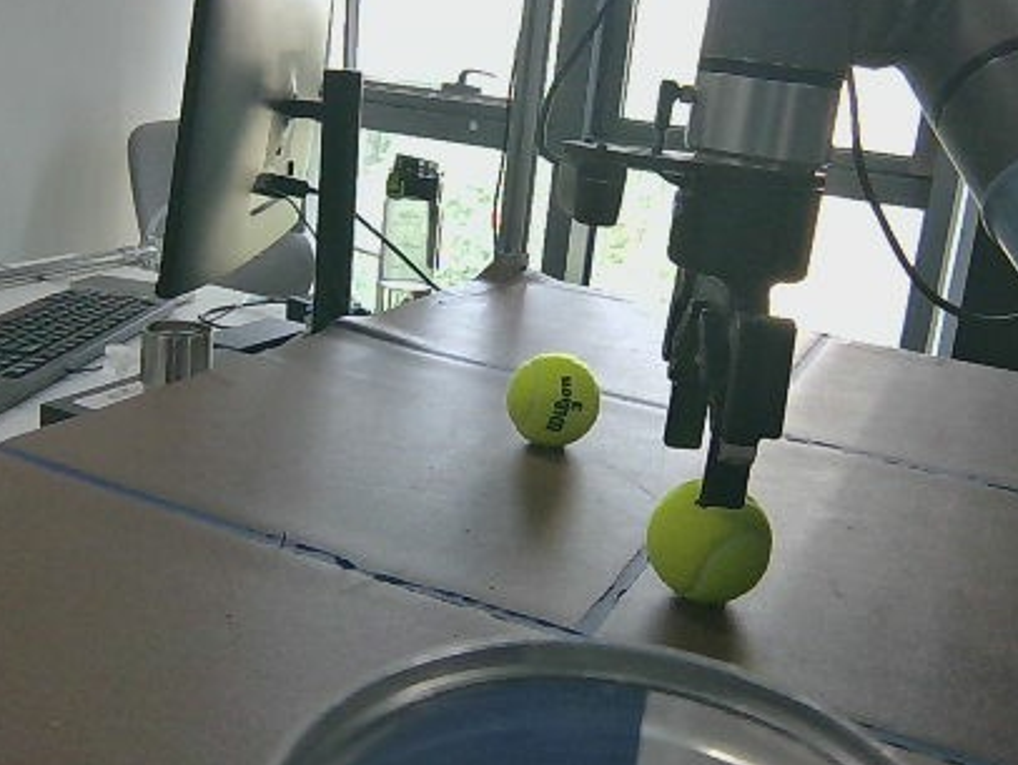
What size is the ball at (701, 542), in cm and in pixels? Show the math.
Real size ≈ 6.3 cm
Edges: (651, 525), (764, 565)
Size in the image = √((764 − 651)² + (565 − 525)²) = 120 px
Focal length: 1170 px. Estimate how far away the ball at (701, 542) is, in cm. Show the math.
Distance from the camera = focal length × real size ÷ size in the image = 1170 × 6.3 ÷ 120 = 61.4 cm
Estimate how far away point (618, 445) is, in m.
0.870
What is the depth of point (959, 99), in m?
0.571
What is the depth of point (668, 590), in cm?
64.6
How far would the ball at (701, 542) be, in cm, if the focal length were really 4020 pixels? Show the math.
Distance from the camera = focal length × real size ÷ size in the image = 4020 × 6.3 ÷ 120 = 211.1 cm
